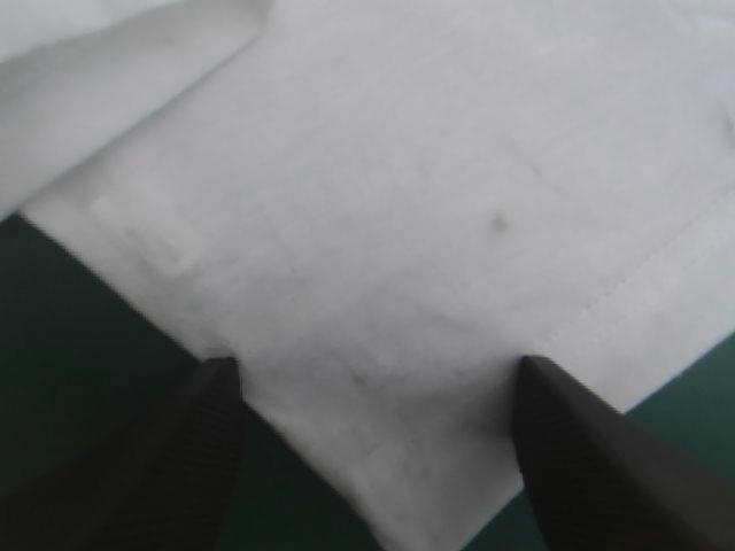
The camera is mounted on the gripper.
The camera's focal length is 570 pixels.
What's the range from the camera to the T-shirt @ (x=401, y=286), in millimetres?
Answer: Around 115 mm.
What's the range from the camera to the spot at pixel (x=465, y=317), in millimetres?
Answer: Around 117 mm.
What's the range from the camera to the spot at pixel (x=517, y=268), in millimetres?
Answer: Around 115 mm.
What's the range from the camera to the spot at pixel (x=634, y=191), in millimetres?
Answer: Around 113 mm.
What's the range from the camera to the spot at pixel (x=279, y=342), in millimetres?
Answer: Around 116 mm.
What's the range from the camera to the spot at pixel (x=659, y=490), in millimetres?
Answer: Around 72 mm.
